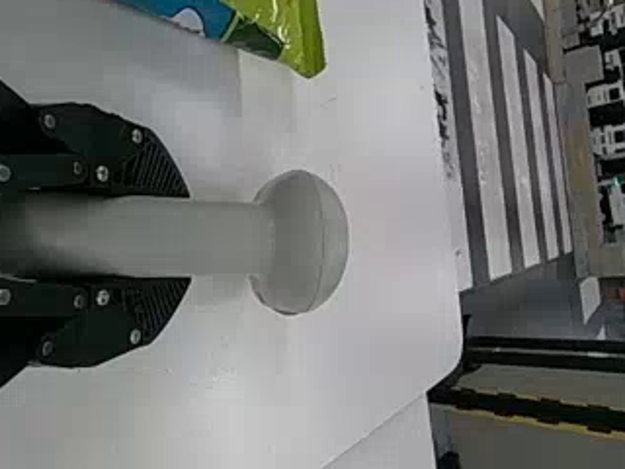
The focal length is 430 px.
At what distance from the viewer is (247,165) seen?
268mm

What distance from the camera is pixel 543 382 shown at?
214.1 centimetres

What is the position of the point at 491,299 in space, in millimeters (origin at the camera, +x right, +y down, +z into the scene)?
(1215, 446, 2854)

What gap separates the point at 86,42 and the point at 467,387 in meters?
2.34

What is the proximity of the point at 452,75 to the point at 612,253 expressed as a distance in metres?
4.41

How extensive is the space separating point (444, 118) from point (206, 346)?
8.329 ft

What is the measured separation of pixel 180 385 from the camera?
21.9cm

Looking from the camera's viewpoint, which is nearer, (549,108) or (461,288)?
(461,288)

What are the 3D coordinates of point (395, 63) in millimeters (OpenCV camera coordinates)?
(86, -177, 434)

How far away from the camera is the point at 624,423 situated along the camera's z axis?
1.04 metres

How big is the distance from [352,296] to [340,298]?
1.5 centimetres

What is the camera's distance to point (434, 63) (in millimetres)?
2478

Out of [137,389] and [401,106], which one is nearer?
[137,389]

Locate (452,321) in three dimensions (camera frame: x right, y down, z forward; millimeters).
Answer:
(159, 99, 479)

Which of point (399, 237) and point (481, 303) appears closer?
point (399, 237)

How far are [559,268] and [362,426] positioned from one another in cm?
513.4

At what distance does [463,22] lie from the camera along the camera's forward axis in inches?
116.92

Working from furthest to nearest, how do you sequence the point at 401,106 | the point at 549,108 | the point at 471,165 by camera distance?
the point at 549,108
the point at 471,165
the point at 401,106

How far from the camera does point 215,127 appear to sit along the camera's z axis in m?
0.25

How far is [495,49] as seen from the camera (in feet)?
11.60

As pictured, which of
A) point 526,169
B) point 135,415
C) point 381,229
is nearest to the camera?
point 135,415

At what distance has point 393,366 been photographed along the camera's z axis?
378 mm

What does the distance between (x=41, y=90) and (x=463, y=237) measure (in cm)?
259.3
